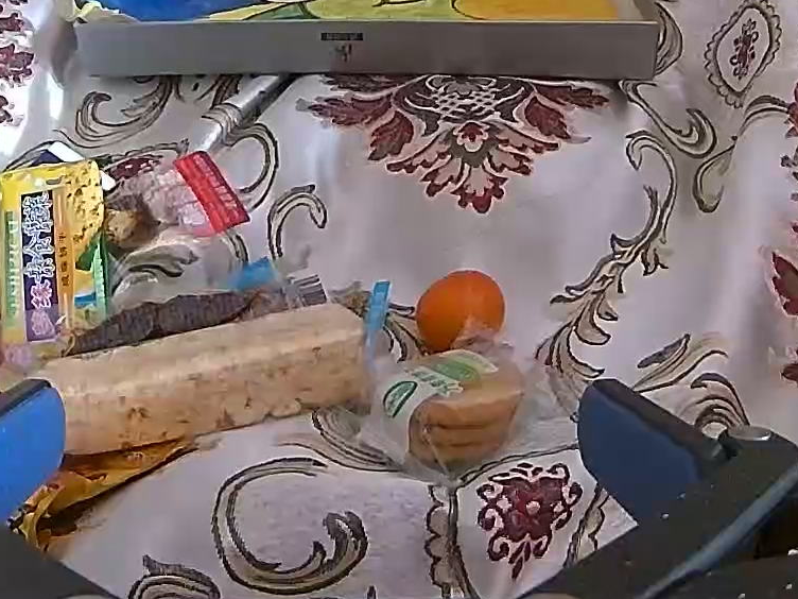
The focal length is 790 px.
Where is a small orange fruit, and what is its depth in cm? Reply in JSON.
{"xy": [462, 305], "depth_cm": 31.8}
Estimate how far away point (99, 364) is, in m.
0.28
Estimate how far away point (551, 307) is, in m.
0.34
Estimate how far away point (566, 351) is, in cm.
31.0
